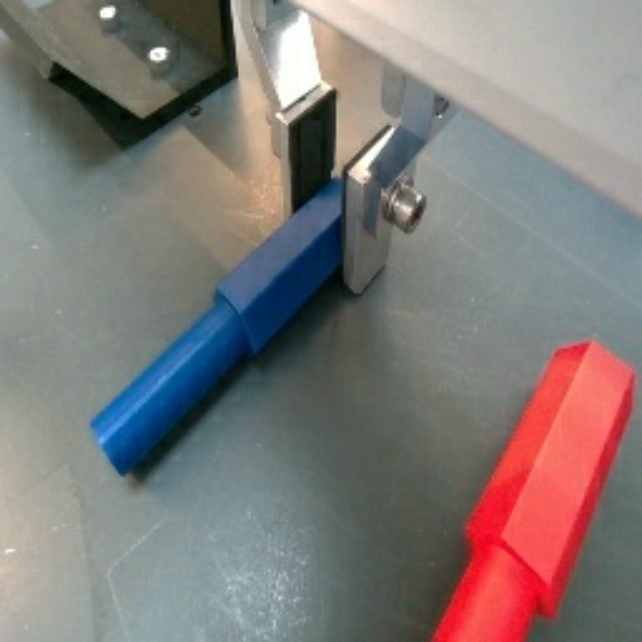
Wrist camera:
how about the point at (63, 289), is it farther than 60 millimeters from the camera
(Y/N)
Y

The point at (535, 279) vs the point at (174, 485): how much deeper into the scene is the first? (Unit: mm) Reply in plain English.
Subtracting the depth of the point at (174, 485) from that of the point at (535, 279) gives 34 millimeters.

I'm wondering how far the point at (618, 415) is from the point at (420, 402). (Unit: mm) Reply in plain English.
Measured point to point, the point at (420, 402) and the point at (618, 415) are 51 millimeters apart.

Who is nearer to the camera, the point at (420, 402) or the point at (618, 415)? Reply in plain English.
Looking at the point at (420, 402) and the point at (618, 415), what sits nearer the lens is the point at (618, 415).

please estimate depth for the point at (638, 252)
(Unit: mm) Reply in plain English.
The estimated depth of the point at (638, 252) from the camera is 152 millimeters.

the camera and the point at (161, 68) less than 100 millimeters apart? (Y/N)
N

